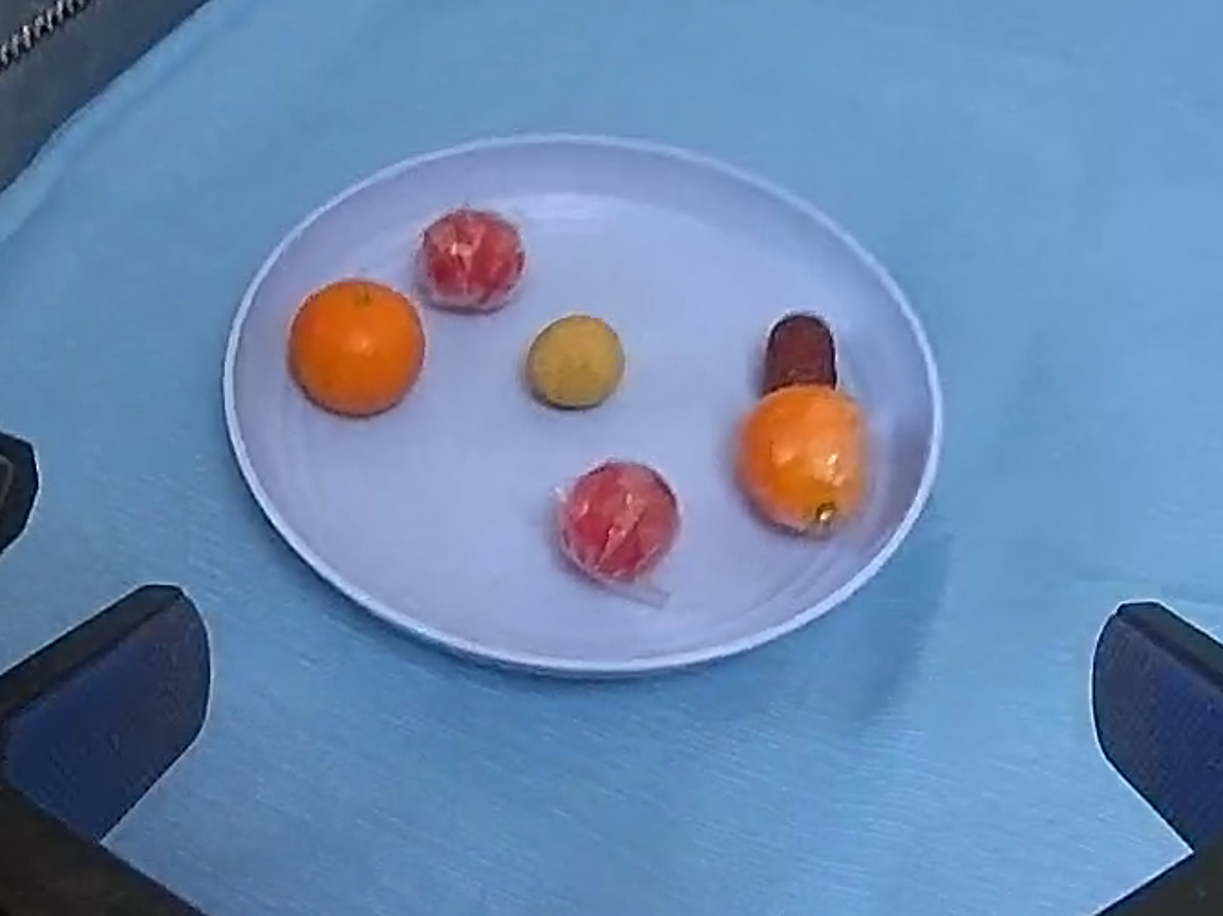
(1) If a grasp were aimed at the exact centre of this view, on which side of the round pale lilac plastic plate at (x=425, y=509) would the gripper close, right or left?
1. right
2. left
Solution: 1
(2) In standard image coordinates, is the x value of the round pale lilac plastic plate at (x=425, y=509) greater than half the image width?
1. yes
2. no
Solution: 2
